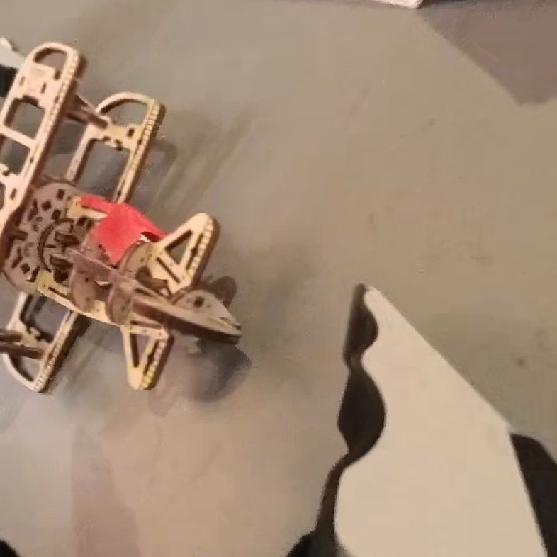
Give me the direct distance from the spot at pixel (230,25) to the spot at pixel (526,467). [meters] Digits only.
0.229
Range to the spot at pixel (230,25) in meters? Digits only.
0.264
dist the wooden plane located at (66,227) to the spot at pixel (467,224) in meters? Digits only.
0.126
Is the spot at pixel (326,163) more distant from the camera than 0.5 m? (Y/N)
N
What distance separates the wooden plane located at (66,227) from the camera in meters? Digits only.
0.192
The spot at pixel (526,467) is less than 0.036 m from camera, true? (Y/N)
N
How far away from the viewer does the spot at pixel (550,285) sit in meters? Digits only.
0.160
